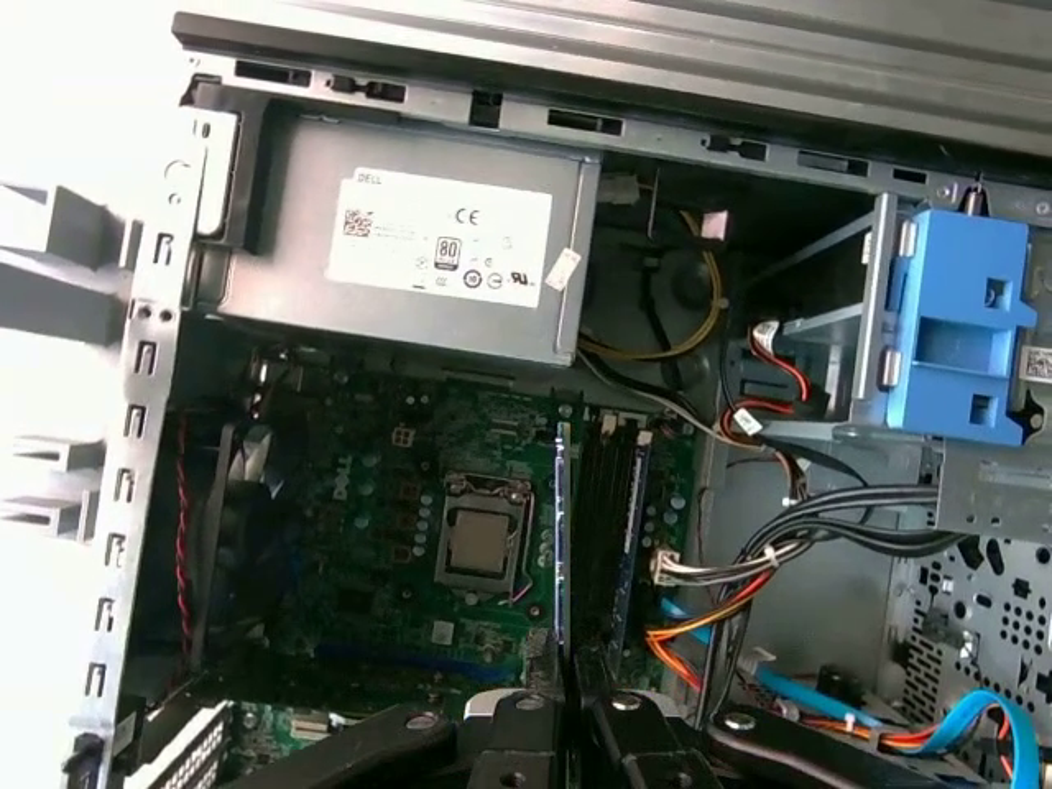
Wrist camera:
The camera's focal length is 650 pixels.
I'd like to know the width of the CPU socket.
4.8 cm

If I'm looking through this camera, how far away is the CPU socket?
37.3 cm

